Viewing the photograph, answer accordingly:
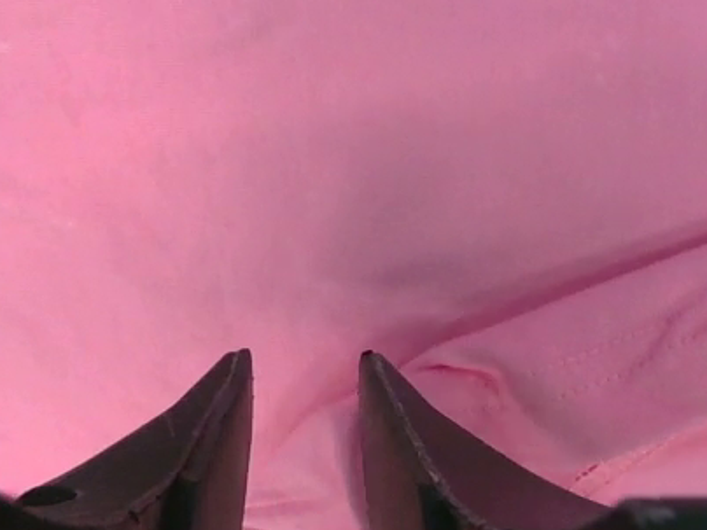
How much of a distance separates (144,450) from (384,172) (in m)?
0.089

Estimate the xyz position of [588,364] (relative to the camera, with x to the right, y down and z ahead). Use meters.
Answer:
(0.056, 0.024, 0.166)

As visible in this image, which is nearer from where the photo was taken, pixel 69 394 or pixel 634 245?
pixel 634 245

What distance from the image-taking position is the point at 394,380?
12.5 centimetres

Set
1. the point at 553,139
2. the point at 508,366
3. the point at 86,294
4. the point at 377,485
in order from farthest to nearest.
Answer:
the point at 86,294 > the point at 508,366 > the point at 553,139 > the point at 377,485

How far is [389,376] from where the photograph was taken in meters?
0.126

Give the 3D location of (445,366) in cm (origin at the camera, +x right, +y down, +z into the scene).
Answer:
(2.3, 2.5, 17.3)

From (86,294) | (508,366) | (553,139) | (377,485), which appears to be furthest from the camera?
(86,294)

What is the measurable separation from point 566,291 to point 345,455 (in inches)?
3.00

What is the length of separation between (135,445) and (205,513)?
0.013m

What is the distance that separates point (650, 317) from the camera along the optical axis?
0.158 m

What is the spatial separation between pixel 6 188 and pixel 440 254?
11.8 centimetres

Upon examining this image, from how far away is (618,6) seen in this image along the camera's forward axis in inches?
5.29

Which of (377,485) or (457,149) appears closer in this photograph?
(377,485)

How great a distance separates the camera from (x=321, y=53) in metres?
0.149

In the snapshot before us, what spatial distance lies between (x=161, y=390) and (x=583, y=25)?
5.73 inches

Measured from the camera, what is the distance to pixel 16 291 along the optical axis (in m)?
0.196

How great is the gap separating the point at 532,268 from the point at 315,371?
0.207 ft

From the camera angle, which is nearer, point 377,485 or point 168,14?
point 377,485

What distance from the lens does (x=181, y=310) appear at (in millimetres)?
186

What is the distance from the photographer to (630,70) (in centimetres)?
13.8

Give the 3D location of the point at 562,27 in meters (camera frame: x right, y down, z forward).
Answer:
(0.041, -0.046, 0.138)

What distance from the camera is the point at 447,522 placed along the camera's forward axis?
0.064 metres
